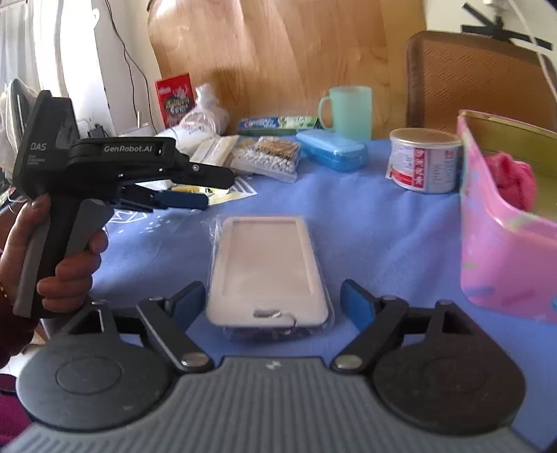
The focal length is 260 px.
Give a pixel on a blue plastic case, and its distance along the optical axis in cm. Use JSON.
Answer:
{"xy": [332, 148], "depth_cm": 30.3}

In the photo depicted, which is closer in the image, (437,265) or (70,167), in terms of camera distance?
(70,167)

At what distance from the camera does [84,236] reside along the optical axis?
6.09 inches

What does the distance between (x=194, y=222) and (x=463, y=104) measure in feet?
1.621

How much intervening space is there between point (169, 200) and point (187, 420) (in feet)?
0.739

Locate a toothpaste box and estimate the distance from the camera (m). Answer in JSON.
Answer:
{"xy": [278, 124], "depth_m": 0.538}

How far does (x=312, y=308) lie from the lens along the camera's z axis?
0.127 meters

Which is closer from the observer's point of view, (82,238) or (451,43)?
(82,238)

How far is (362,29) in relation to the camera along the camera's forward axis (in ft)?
1.279

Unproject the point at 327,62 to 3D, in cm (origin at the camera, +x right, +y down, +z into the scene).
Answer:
(12.0, -34.2, 46.9)

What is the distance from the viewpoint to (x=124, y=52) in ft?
2.126

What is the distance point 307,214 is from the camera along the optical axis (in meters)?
0.239

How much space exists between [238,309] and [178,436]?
0.092 m

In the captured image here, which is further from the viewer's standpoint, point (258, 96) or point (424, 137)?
point (258, 96)

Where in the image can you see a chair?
[477,76]

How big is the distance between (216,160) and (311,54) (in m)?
0.364

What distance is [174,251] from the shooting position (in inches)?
8.74

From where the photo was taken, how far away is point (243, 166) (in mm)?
328

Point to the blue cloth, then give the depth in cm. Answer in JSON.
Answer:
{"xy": [366, 227], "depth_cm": 20.6}

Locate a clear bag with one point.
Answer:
[268, 272]

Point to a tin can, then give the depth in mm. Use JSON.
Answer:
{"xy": [424, 160], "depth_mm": 220}

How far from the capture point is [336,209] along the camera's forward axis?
0.238m

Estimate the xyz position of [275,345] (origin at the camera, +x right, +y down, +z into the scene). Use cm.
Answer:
(0.2, 6.7, 13.0)
